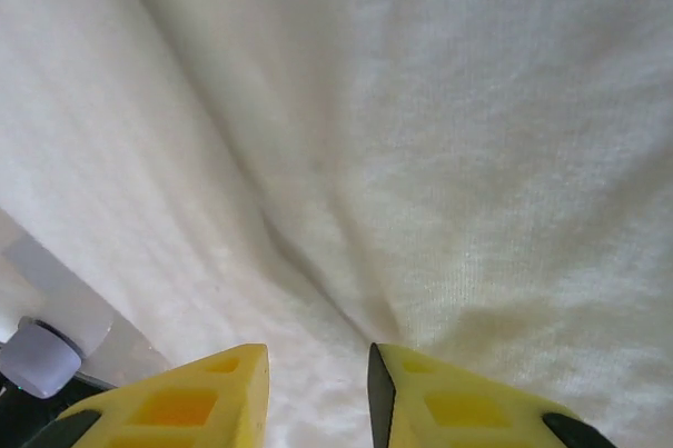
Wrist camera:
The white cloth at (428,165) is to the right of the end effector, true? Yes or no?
Yes.

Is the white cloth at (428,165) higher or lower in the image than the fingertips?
Higher.

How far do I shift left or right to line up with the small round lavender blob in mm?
Left 158 mm.

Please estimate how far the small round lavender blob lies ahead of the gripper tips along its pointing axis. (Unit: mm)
Around 109 mm.

